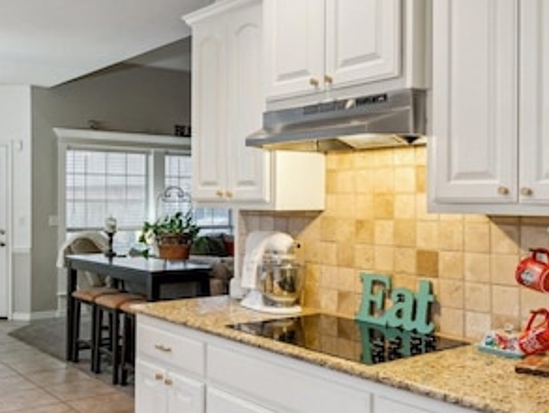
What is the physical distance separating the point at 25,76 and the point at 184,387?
198 inches

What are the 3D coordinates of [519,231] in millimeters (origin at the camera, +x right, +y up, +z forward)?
(793, -81, 2260)

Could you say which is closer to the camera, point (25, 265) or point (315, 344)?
point (315, 344)

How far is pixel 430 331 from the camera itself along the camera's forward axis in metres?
2.47

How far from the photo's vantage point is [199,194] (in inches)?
127

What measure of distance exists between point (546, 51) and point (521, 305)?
82 centimetres

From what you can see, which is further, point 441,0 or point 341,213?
point 341,213

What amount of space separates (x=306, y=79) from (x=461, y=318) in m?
1.01

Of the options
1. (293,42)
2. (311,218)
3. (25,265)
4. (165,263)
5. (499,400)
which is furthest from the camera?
(25,265)

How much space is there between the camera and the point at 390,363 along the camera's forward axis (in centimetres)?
204

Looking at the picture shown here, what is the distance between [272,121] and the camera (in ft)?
8.55

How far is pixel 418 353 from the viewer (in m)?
2.19

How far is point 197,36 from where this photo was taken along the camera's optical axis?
321 cm

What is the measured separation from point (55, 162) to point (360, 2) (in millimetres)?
5854

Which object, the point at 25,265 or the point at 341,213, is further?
the point at 25,265

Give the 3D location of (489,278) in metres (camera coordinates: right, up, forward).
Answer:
(0.72, -0.24, 2.33)

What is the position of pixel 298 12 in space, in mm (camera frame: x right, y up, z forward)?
(88, 718, 2532)

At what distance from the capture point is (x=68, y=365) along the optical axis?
544cm

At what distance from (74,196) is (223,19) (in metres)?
5.11

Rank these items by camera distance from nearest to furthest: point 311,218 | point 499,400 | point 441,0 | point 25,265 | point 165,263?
point 499,400 < point 441,0 < point 311,218 < point 165,263 < point 25,265

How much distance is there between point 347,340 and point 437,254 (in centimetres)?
46

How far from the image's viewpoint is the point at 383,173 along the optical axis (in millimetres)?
2719

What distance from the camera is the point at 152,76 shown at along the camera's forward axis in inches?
320
